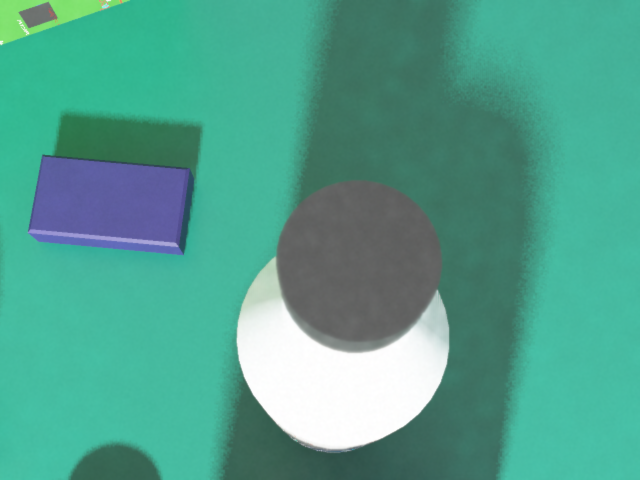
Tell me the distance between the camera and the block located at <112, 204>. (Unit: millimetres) 384
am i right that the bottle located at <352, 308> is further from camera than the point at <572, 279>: No.
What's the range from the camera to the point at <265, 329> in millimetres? 223
